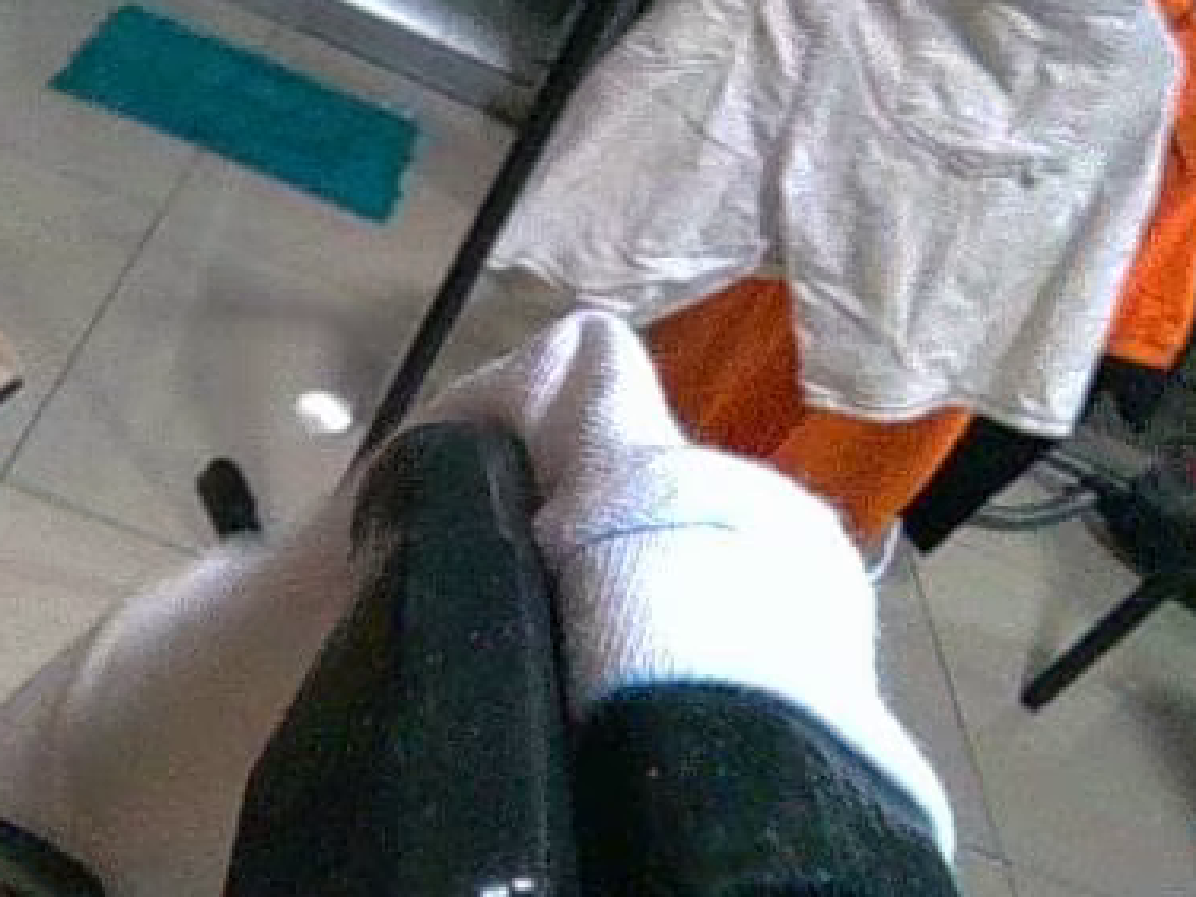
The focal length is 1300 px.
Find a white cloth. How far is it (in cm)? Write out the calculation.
Position in the image: (892, 103)
Edge pixels: (652, 9), (1144, 226)
Span in the image = sqrt((1144 - 652)**2 + (226 - 9)**2) = 538 px
Physical span ~ 41.6 cm
Depth = focal length * physical span / span in the image = 1300 * 41.6 / 538 = 100.5 cm
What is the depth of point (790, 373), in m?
1.242
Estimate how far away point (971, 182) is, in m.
1.027
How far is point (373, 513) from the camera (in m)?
0.086
